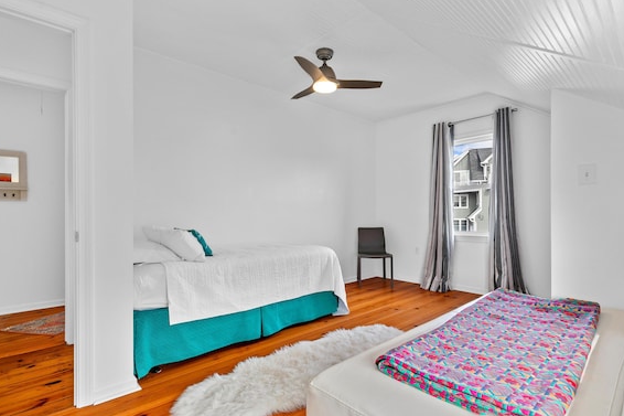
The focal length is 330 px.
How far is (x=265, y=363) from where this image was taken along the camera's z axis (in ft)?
7.56

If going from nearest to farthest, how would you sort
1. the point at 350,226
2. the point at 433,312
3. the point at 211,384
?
the point at 211,384 → the point at 433,312 → the point at 350,226

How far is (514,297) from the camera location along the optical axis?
84.4 inches

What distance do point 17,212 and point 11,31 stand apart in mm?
1900

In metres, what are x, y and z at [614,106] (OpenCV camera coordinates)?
(2.15, -0.72, 2.32)

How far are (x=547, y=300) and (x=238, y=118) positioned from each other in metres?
3.48

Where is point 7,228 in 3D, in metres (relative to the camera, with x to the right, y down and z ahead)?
(-3.27, 0.22, 3.63)

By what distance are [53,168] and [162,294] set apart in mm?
2710

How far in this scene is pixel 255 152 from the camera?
13.6 ft

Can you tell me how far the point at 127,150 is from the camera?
2076mm

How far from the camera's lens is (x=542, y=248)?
12.7ft

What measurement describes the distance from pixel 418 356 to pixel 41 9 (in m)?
2.50

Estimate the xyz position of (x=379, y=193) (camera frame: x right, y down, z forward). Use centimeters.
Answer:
(115, -24, 559)

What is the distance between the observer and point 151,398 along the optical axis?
6.47 feet

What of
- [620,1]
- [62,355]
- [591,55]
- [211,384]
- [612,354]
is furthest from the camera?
[62,355]

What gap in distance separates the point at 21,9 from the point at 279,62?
2.18 m

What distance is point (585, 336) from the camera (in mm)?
1476

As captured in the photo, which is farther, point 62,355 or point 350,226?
point 350,226

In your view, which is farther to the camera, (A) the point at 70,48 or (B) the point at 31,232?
(B) the point at 31,232

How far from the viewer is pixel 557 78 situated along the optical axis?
2320mm

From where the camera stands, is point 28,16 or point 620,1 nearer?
point 620,1

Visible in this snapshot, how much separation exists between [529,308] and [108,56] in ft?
9.50

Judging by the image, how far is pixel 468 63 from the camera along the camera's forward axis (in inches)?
111
